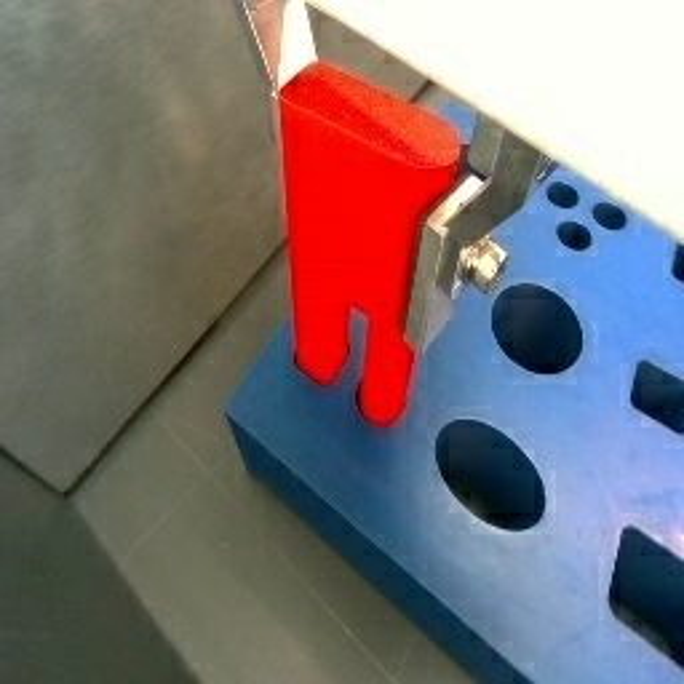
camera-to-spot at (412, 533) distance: 0.165 m
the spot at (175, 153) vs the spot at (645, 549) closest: the spot at (645, 549)
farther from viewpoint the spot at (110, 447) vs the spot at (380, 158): the spot at (110, 447)
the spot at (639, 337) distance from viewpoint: 0.202 m
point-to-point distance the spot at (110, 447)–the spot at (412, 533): 0.180 m
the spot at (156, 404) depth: 0.255 m
